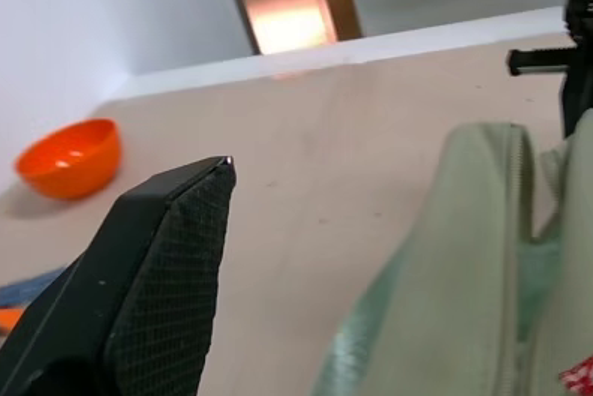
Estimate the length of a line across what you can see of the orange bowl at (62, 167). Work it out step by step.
True size: about 9.5 cm
Edge pixels: (27, 183), (118, 142)
Size in pixels = sqrt((118 - 27)^2 + (183 - 142)^2) = 100 px
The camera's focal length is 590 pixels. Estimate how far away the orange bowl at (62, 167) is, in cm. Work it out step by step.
Depth = focal length * true size / size in pixels = 590 * 9.5 / 100 = 56.0 cm
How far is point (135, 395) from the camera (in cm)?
6.2
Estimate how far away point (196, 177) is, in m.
0.09
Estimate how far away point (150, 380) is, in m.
0.07
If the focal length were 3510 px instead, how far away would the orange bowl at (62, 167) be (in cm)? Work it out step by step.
Depth = focal length * true size / size in pixels = 3510 * 9.5 / 100 = 333.4 cm
